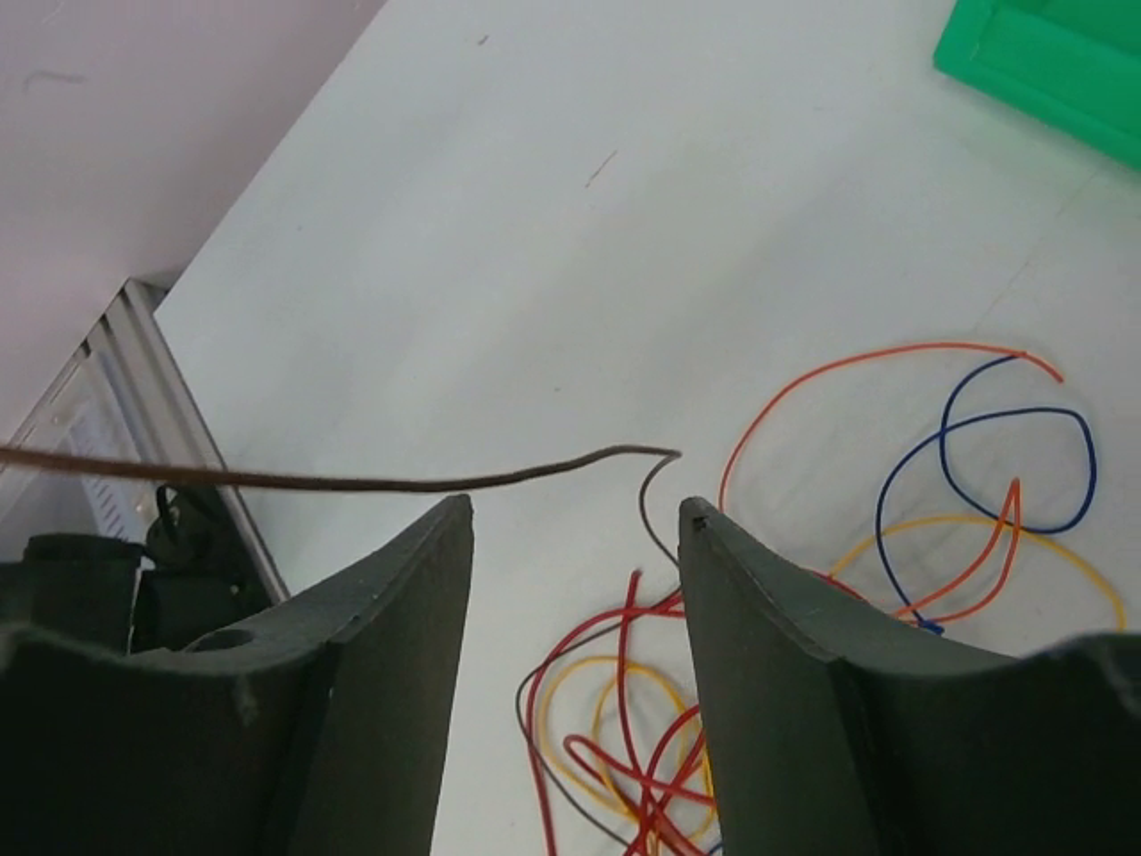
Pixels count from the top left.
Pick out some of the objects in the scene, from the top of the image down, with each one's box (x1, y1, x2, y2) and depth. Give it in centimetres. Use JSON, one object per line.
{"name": "green plastic bin", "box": [934, 0, 1141, 168], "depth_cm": 24.6}
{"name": "yellow string", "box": [537, 656, 686, 822], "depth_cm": 31.7}
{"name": "red string", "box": [626, 706, 704, 856], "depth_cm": 29.8}

